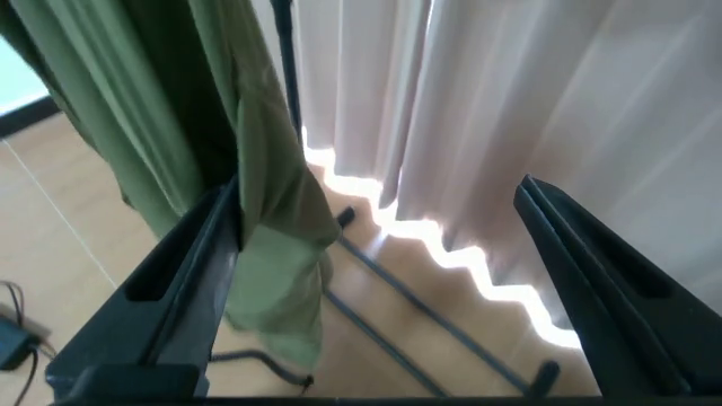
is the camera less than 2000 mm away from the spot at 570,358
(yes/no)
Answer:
Yes.
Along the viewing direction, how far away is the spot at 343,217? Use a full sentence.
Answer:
Measured from the camera, the spot at 343,217 is 1162 mm away.
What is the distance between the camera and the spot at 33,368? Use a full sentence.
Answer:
The spot at 33,368 is at a depth of 887 mm.
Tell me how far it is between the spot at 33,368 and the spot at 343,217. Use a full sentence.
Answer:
Measured in 3D, the distance from the spot at 33,368 to the spot at 343,217 is 881 mm.
